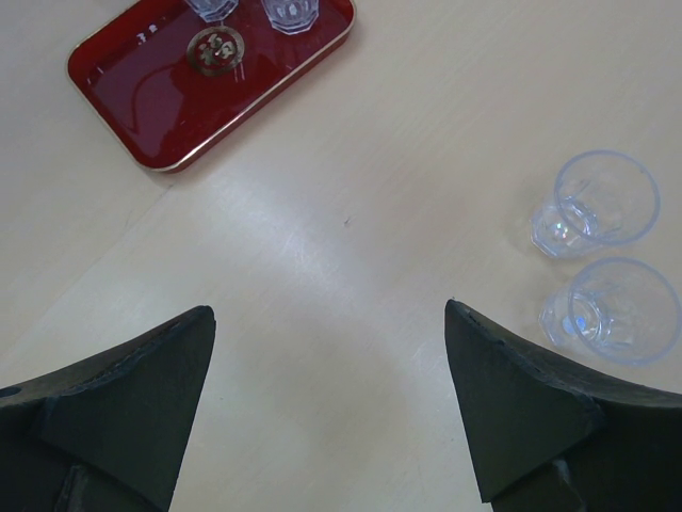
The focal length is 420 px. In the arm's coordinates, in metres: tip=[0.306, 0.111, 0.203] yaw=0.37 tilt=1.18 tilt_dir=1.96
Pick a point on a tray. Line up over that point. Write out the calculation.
Tray: pixel (168, 98)
Spot straight below the gripper: (351, 355)
Error right in the picture: about -0.163 m
Error up in the picture: about 0.229 m
Picture right, in the arm's axes = (cos(yaw), sin(yaw)) = (cos(0.37), sin(0.37)) = (0.932, 0.362)
Picture up, in the arm's axes = (-sin(yaw), cos(yaw)) = (-0.362, 0.932)
Move = error right * picture right + error up * picture up = -0.163 * (0.932, 0.362) + 0.229 * (-0.362, 0.932) = (-0.235, 0.154) m
Goal = tip + move = (0.306, 0.111) + (-0.235, 0.154) = (0.071, 0.265) m
Distance to move = sqrt((-0.235)^2 + 0.154^2) = 0.281 m
Lined up before the move (within 0.02 m)? 0.281 >= 0.02, so no
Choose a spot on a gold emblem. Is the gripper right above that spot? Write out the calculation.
Gold emblem: pixel (216, 48)
Spot straight below the gripper: (351, 355)
Error right in the picture: about -0.122 m
Error up in the picture: about 0.280 m
Picture right, in the arm's axes = (cos(yaw), sin(yaw)) = (cos(0.37), sin(0.37)) = (0.932, 0.362)
Picture up, in the arm's axes = (-sin(yaw), cos(yaw)) = (-0.362, 0.932)
Move = error right * picture right + error up * picture up = -0.122 * (0.932, 0.362) + 0.280 * (-0.362, 0.932) = (-0.215, 0.217) m
Goal = tip + move = (0.306, 0.111) + (-0.215, 0.217) = (0.091, 0.328) m
Distance to move = sqrt((-0.215)^2 + 0.217^2) = 0.305 m
Lined up (within 0.02 m)? 0.305 >= 0.02, so no
